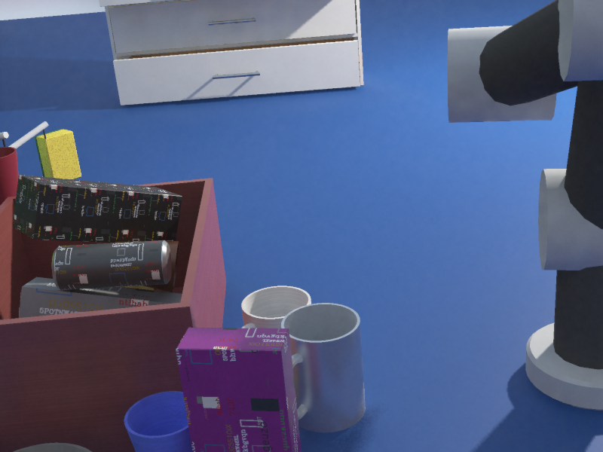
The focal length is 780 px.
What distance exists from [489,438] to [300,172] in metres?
0.949

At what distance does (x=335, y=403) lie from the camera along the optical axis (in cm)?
82.3

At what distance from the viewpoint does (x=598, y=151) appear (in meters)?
0.702

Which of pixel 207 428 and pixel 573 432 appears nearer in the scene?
pixel 207 428

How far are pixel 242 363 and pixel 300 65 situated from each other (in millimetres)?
1759

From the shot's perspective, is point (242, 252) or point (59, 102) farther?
point (59, 102)

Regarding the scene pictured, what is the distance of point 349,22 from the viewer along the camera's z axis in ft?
7.660

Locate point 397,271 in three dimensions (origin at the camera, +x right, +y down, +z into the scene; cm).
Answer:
(14.7, 7.0, 118.5)

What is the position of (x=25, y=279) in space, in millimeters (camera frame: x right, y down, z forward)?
(-407, 78, 1144)

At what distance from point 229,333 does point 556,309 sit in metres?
0.387

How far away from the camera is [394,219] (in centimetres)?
137.8

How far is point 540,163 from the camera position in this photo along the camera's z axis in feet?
5.222

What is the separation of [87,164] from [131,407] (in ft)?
3.862

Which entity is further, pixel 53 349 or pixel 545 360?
pixel 545 360

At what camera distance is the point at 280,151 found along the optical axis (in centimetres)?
182.9

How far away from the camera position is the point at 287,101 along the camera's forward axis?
7.532ft

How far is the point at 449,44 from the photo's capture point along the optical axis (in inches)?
34.63
